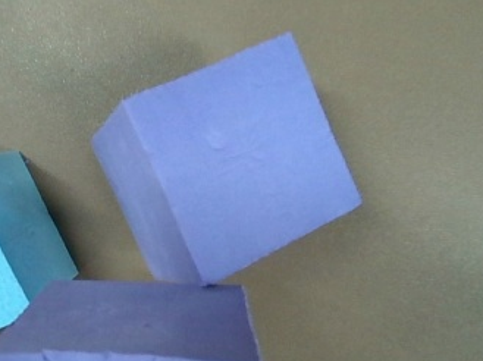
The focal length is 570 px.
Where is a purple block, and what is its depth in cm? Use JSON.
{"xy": [225, 166], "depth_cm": 16.8}
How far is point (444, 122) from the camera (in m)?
0.231
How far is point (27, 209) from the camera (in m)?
0.227
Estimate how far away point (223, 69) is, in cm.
16.8
